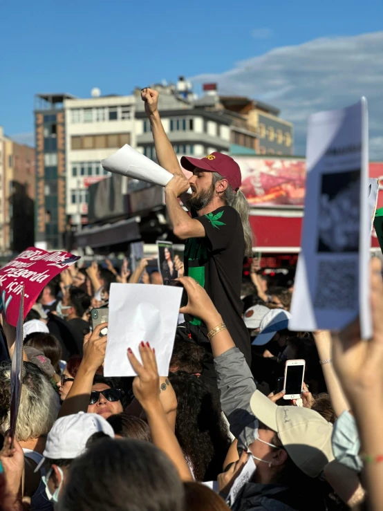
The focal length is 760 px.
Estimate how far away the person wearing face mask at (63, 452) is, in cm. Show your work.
Endpoints: (107, 422), (31, 510)
Physical size: about 36.8 cm
Size in the image = sqrt((107 - 31)^2 + (510 - 422)^2) = 116 px
Depth = focal length * physical size / size in the image = 760 * 36.8 / 116 = 241.1 cm
